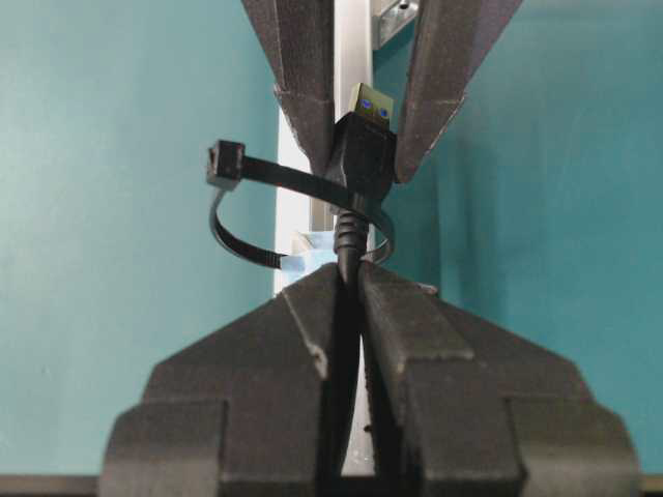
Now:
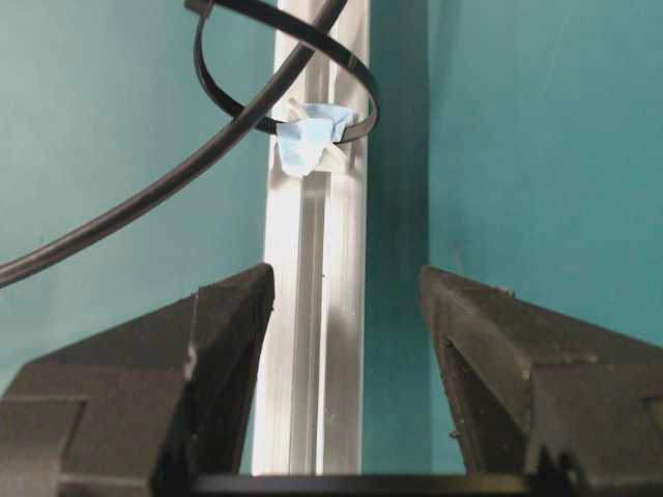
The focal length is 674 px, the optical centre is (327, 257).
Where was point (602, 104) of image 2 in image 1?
[617, 211]
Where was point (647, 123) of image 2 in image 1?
out of view
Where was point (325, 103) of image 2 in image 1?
[330, 230]
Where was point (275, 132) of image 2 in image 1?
[278, 266]
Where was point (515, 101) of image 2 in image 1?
[527, 212]
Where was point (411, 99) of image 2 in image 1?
[419, 213]
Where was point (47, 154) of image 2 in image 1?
[49, 281]
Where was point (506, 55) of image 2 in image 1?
[514, 164]
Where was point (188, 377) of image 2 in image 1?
on the gripper
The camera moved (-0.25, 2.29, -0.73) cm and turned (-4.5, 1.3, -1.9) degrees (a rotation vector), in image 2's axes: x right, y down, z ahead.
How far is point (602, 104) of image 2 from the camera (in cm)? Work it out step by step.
In image 1: (617, 211)
Lens distortion: small
Corrected for the turn = (617, 211) rotated by (4.5, -1.3, 1.9) degrees = (603, 168)
Shift in y = 168 − 104 = 64 px
Pixels from centre = 168 − 257 = -89 px
Depth = (focal length × move down − pixels from centre × move ahead) / shift = (674 × 2.29 − (-89) × (-0.73)) / 64 = (1543.46 − 64.97) / 64 = 1478.49 / 64 = 23.1 cm
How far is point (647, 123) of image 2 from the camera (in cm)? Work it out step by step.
In image 1: out of view, so can't triangulate
Depth ≈ 22.6 cm
